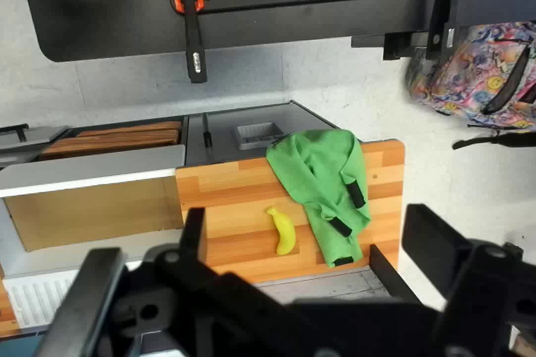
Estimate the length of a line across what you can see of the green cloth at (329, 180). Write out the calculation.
Physical size: about 19.8 cm
Opposite edges: (302, 132), (359, 232)
Size in the image = sqrt((359 - 302)^2 + (232 - 132)^2) = 115 px
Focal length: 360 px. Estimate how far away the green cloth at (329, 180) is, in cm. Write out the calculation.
Depth = focal length * physical size / size in the image = 360 * 19.8 / 115 = 62.0 cm
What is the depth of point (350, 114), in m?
1.181
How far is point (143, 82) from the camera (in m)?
1.079
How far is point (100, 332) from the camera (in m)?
0.083
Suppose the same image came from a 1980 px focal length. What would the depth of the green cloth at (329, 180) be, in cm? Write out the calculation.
Depth = focal length * physical size / size in the image = 1980 * 19.8 / 115 = 340.9 cm
